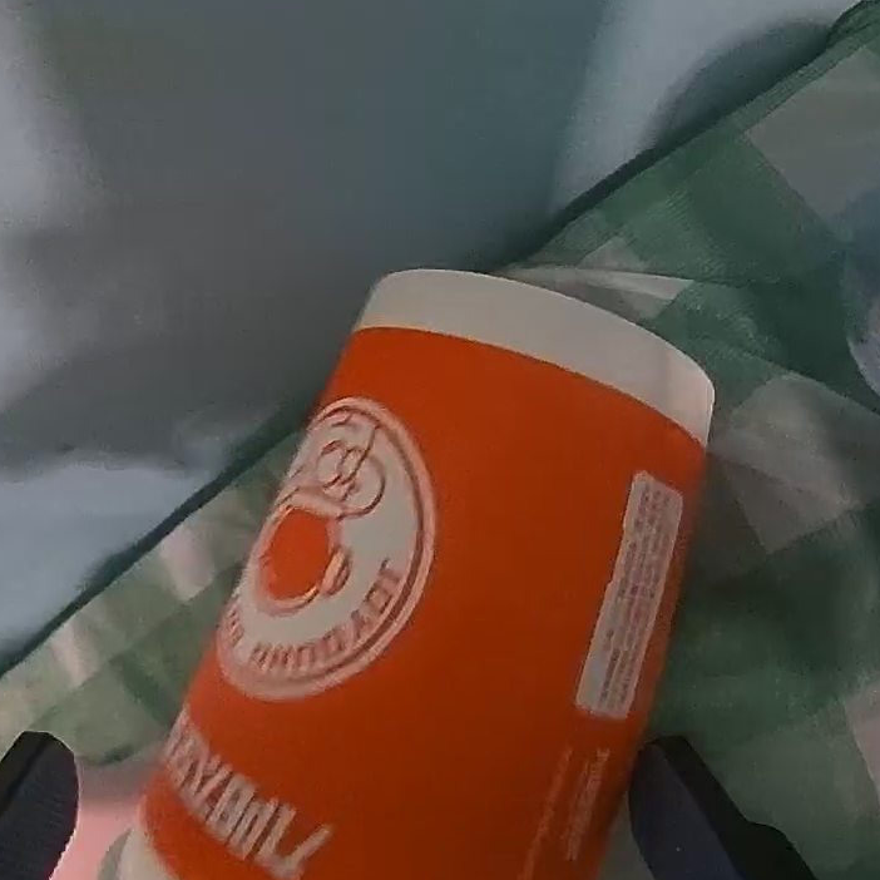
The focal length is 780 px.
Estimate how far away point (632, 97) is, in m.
0.127
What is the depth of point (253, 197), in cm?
12.5
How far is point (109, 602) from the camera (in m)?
0.234
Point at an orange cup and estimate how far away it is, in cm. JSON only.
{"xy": [354, 879], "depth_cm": 8.8}
